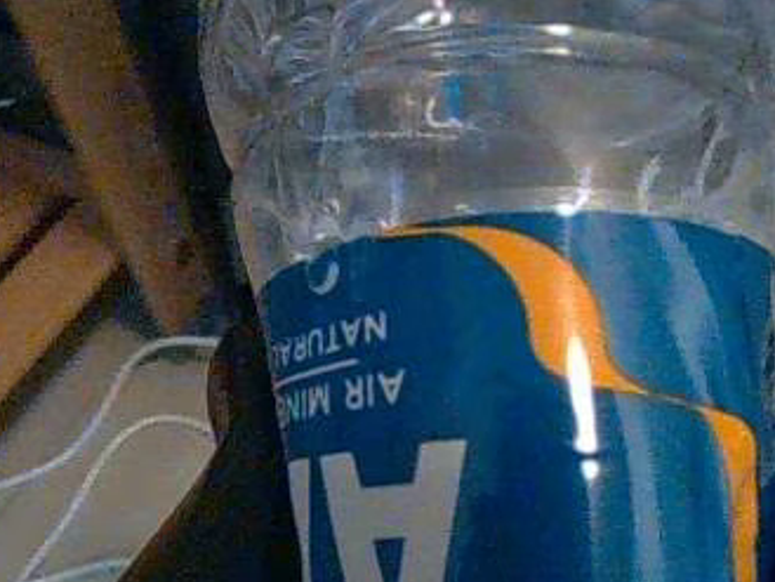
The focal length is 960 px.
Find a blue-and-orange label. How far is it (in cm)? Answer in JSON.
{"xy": [528, 399], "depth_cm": 5.7}
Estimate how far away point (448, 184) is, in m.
0.062
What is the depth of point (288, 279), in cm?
6.6
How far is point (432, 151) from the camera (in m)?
0.063
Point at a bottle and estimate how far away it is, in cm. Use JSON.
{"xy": [507, 53], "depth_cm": 6.5}
